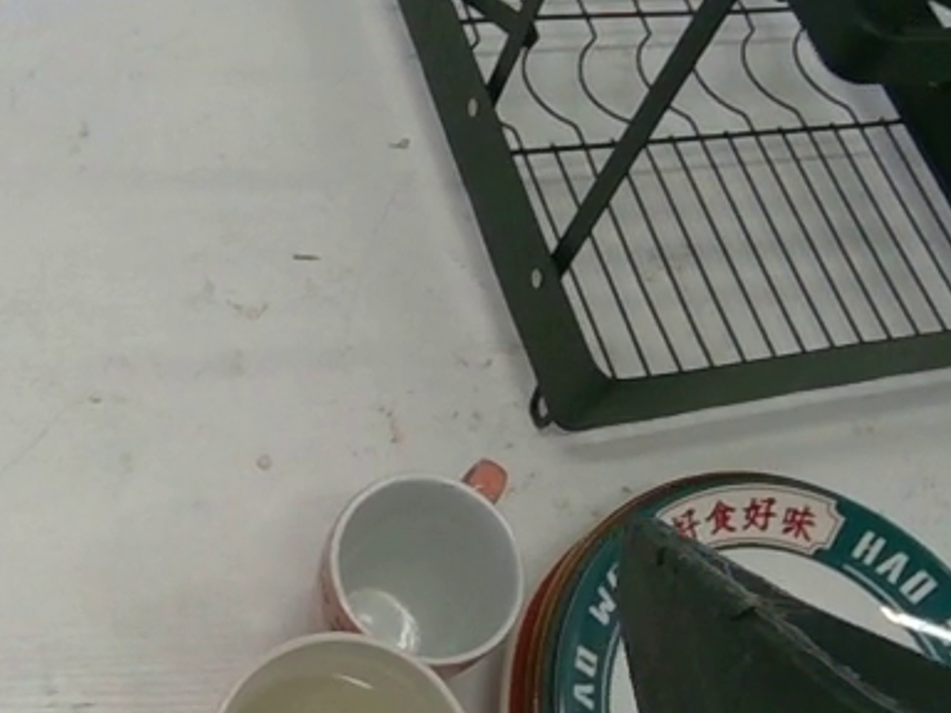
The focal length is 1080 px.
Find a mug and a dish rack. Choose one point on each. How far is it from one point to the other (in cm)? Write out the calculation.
Mug: pixel (417, 560), depth ≈ 39.8 cm
Dish rack: pixel (716, 1), depth ≈ 34.9 cm
Offset in the image plane ≈ 21.2 cm
Depth offset = 39.8 - 34.9 = 4.9 cm
Total distance = sqrt(offset in the image plane^2 + depth offset^2) = sqrt(21.2^2 + 4.9^2) = 21.8 cm
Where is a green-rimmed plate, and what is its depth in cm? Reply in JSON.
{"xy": [803, 535], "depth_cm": 44.3}
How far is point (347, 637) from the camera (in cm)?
33.0
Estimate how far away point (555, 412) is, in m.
0.483
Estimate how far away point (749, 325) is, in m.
0.549
